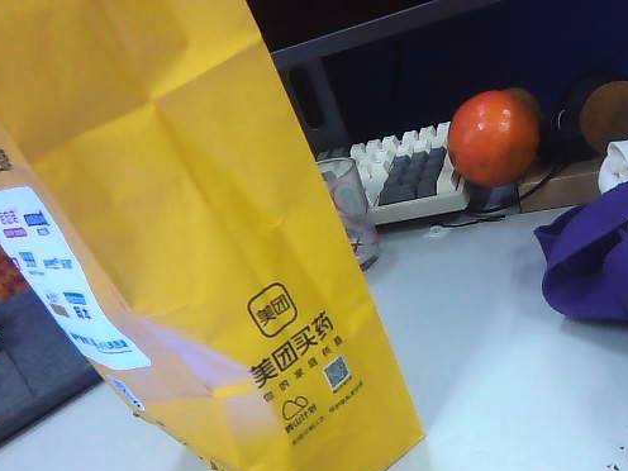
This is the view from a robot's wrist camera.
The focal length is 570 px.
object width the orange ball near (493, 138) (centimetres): 7.4
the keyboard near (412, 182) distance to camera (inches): 21.4
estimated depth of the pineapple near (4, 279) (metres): 0.676
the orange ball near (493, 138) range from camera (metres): 0.467
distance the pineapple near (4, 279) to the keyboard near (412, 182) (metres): 0.494
